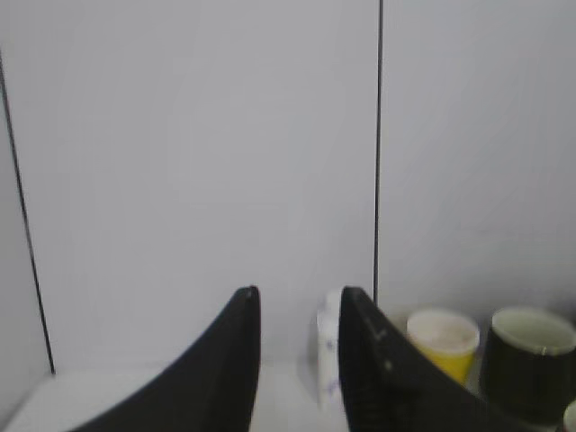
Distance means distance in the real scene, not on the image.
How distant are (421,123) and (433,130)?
1.6cm

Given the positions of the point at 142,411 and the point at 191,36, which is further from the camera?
the point at 191,36

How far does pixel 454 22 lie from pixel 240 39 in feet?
0.743

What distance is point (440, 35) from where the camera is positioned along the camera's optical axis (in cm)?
47.4

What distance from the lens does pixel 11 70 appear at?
18.25 inches

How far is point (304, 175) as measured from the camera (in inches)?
19.72

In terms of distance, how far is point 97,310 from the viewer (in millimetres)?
529

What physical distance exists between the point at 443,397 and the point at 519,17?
0.513 meters

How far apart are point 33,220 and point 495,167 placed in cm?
52.5

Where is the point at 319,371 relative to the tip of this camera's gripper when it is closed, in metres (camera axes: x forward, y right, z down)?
(0.343, 0.031, 0.146)

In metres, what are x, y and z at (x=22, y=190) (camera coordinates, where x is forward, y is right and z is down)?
(0.492, -0.292, -0.012)

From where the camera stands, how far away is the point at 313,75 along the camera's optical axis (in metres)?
0.477

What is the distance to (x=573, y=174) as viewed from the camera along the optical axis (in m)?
0.516

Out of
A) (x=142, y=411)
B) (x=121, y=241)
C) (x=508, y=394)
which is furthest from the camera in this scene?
(x=121, y=241)

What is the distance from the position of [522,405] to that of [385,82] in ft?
1.172

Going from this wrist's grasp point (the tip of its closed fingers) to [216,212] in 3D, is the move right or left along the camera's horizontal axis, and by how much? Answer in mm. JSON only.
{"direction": "left", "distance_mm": 84}

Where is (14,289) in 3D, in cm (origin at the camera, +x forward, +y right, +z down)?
(48.4, -29.6, 9.6)

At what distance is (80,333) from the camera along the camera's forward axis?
534mm

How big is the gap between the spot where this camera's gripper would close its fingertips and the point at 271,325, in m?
0.440

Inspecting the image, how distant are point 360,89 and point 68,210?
350 mm

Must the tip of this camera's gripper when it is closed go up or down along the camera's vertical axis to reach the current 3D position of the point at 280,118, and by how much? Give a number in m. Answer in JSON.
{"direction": "up", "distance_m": 0.122}

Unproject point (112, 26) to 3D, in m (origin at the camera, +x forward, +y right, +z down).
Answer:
(0.458, -0.180, -0.179)

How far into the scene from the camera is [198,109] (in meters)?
0.480

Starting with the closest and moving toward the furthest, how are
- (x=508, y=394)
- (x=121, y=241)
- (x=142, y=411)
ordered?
(x=142, y=411), (x=508, y=394), (x=121, y=241)

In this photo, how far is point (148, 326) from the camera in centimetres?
53.7

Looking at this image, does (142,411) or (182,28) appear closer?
(142,411)
